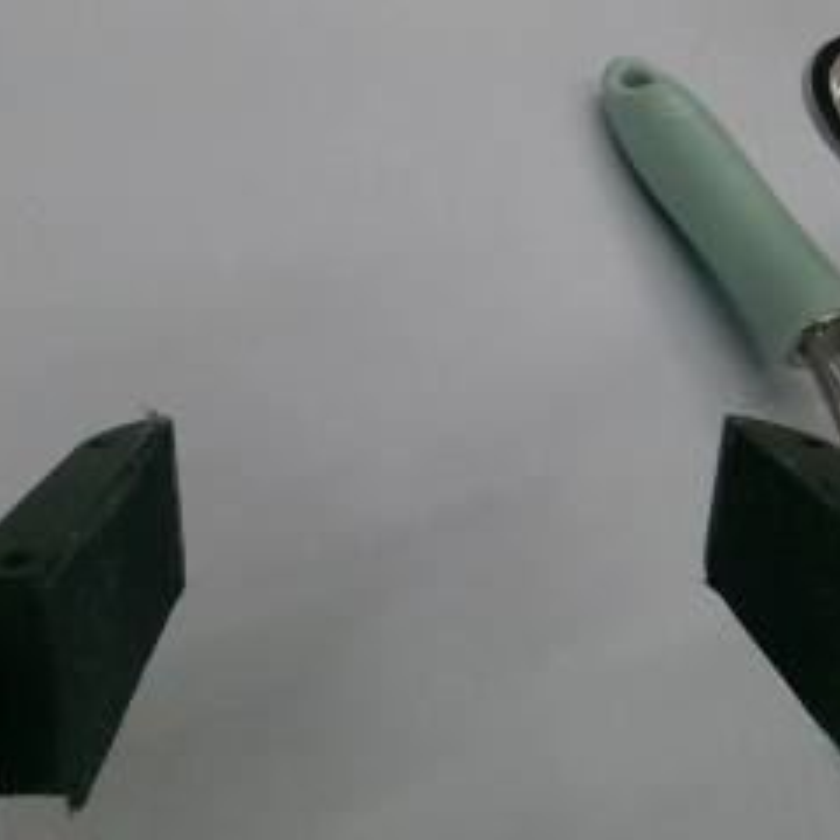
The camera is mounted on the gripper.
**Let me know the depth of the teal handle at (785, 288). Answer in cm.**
~17 cm

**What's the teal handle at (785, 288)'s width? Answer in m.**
~0.02 m

